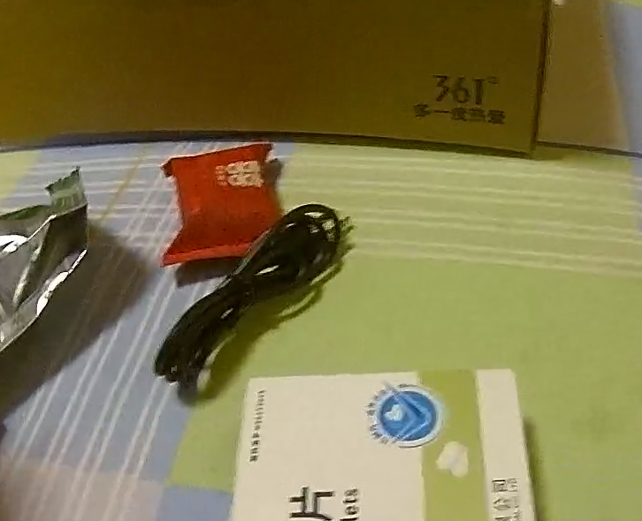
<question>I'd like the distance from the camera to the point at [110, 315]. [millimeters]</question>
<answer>around 238 millimeters</answer>
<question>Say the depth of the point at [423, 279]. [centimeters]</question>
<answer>around 23.0 centimeters</answer>
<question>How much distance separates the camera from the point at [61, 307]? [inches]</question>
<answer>around 9.6 inches</answer>
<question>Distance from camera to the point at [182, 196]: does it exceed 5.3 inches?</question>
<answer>yes</answer>
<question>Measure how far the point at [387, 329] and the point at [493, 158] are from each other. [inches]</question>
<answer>around 4.0 inches</answer>
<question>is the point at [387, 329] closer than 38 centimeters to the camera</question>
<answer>yes</answer>
